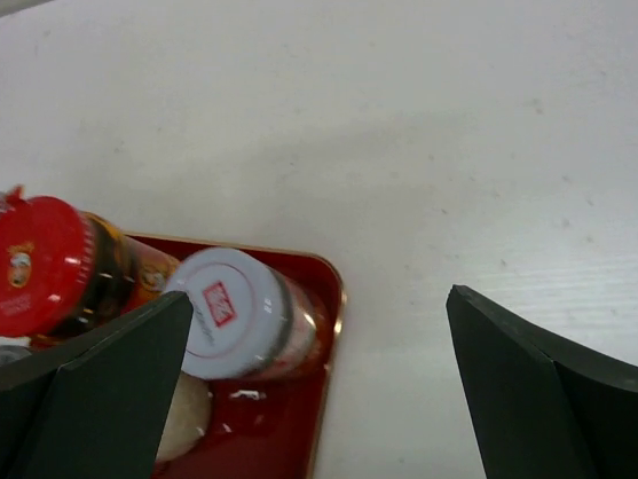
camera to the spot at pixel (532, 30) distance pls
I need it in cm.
About 31.0 cm.
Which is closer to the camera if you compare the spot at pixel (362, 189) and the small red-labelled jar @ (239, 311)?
The small red-labelled jar @ (239, 311).
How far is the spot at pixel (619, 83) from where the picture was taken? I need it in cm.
About 27.9 cm.
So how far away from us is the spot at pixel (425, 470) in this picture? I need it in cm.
About 24.9 cm.
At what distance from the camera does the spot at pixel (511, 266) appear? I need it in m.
About 0.268 m.
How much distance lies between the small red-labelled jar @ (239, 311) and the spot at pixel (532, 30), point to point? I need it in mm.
About 278 mm.
